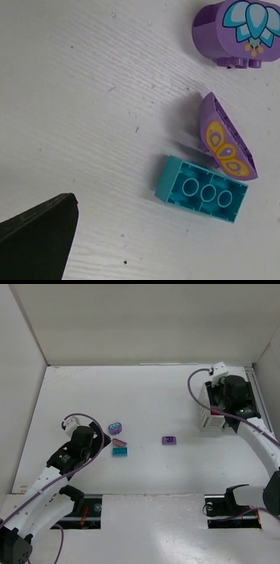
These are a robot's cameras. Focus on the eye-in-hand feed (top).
is the oblong teal studded brick seen at (201, 189) thinner than 7 centimetres across
[A] No [B] Yes
B
Depth to the oblong teal studded brick seen at (201, 189), please.
[A] 15.0 centimetres [B] 24.8 centimetres [C] 40.8 centimetres
B
Distance of the teal petal design seen at (241, 30) relative to the oblong teal studded brick seen at (201, 189)?
[A] 5.4 centimetres [B] 11.0 centimetres
B
